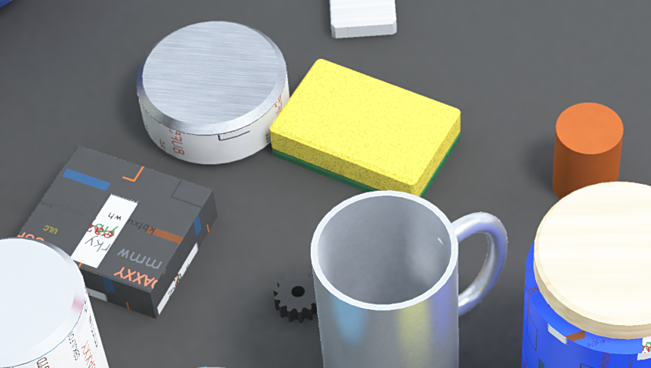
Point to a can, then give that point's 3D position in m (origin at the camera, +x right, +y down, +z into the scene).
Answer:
(212, 92), at (-0.063, -0.051, 1.025)

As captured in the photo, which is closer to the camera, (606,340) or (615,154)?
(606,340)

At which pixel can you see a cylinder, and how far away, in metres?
(586, 148), 0.967 metres

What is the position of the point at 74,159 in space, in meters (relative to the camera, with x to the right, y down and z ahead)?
(-0.138, -0.014, 1.013)

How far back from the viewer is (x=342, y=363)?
891 millimetres

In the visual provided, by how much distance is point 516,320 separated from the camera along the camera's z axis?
0.961m

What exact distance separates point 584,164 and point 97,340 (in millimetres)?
274

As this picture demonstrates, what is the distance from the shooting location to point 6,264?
867 millimetres

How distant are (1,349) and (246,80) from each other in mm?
255

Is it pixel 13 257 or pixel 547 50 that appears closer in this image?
pixel 13 257

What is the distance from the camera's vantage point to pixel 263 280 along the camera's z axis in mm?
987

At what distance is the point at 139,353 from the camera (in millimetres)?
963

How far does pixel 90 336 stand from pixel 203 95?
200 millimetres

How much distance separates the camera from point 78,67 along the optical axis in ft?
3.575

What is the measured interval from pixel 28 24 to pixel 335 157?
9.00 inches

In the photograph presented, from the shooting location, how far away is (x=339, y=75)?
1039 mm

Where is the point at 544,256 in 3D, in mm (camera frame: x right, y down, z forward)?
(99, 33, 828)

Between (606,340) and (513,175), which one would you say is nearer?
(606,340)

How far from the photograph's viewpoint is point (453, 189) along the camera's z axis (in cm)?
101.7
